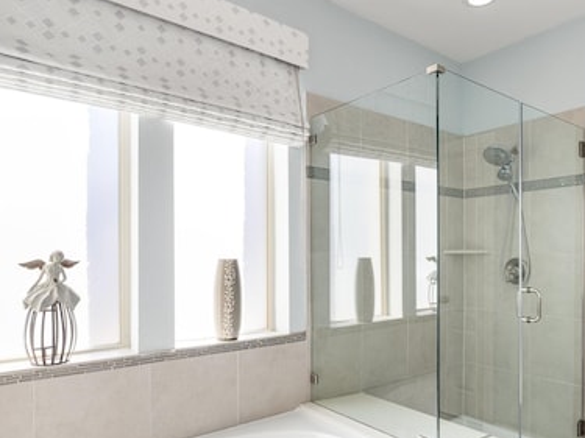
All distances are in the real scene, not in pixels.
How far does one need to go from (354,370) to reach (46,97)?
1743mm

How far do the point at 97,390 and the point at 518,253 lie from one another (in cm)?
206

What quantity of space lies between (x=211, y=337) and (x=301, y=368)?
0.47 meters

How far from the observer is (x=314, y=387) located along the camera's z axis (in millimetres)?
2291

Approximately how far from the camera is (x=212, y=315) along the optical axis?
7.20 ft

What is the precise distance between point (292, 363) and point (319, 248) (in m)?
0.59

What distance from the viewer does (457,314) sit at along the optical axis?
1.99 meters

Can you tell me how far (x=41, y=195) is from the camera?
1.90 meters

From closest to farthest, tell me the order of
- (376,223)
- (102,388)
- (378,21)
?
(102,388)
(376,223)
(378,21)

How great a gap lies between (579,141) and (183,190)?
85.8 inches

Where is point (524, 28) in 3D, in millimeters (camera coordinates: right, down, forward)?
(1408, -1142, 2720)

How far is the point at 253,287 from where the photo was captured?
7.77 feet

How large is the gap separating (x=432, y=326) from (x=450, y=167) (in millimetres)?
704

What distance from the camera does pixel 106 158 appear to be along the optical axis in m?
2.03

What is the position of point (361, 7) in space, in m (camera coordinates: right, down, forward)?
(0.39, -1.14, 2.57)

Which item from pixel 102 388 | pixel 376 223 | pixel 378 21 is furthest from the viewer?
pixel 378 21

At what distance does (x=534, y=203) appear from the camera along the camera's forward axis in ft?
7.78

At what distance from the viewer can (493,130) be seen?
231cm

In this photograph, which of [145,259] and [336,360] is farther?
[336,360]

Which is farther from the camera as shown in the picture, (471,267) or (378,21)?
(378,21)

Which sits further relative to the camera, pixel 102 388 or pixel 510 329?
pixel 510 329

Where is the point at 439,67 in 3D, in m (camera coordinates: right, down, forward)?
(0.59, -0.60, 1.83)

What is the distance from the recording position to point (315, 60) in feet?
8.00
